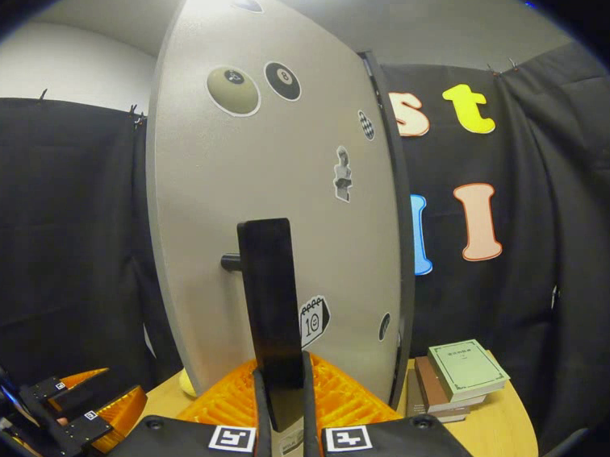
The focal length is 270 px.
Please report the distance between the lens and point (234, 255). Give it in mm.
About 133 mm.
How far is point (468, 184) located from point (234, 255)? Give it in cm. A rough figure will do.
~84 cm
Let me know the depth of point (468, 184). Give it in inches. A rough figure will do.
28 in from the camera.
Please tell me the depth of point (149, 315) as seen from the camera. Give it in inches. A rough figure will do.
Somewhere near 30 in.
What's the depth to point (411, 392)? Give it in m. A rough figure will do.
Point (411, 392) sits about 0.49 m away.
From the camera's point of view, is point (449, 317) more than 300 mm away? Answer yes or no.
Yes
